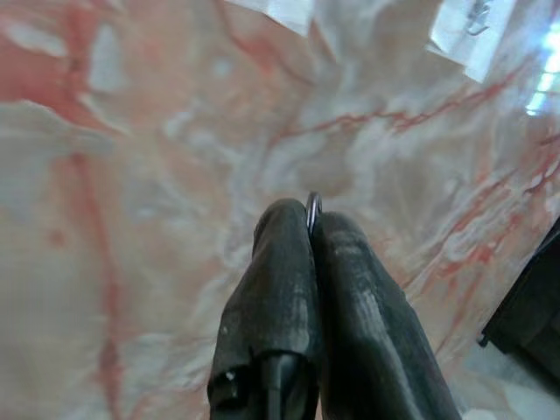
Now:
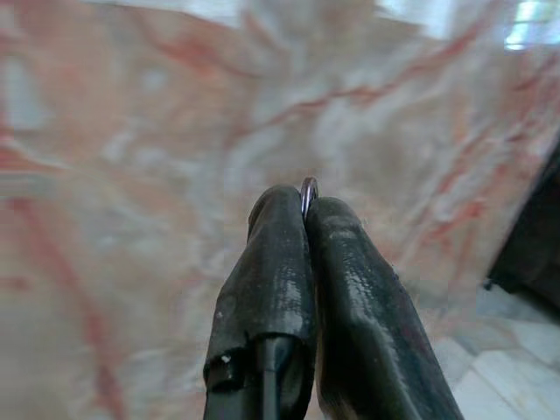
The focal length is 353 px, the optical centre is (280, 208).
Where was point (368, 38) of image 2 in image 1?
[415, 67]
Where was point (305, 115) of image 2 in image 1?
[346, 128]
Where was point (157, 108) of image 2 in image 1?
[218, 94]
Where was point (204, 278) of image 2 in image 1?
[223, 269]
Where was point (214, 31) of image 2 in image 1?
[283, 34]
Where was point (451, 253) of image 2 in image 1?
[455, 295]
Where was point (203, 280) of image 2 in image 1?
[222, 271]
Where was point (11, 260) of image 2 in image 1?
[57, 213]
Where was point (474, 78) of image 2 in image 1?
[503, 124]
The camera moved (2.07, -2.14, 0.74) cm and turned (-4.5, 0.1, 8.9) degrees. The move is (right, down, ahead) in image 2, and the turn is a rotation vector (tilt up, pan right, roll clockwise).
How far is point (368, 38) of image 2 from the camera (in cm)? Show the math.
Same point in image 1: (415, 67)
Lens distortion: small
Without the rotation = (415, 67) rotated by (4.5, -0.1, -8.9) degrees = (393, 14)
Disparity in x = 393 - 368 = 25 px
Pixels from centre = 393 - 280 = 113 px
Depth = (focal length * move right - pixels from centre * move ahead) / disparity = (353 * 2.07 - 113 * 0.74) / 25 = (730.71 - 83.62) / 25 = 647.09 / 25 = 25.9 cm
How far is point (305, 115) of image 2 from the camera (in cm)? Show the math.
Same point in image 1: (346, 128)
Lens distortion: small
Without the rotation = (346, 128) rotated by (4.5, -0.1, -8.9) degrees = (331, 89)
Disparity in x = 331 - 305 = 26 px
Pixels from centre = 331 - 280 = 51 px
Depth = (focal length * move right - pixels from centre * move ahead) / disparity = (353 * 2.07 - 51 * 0.74) / 26 = (730.71 - 37.74) / 26 = 692.97 / 26 = 26.7 cm
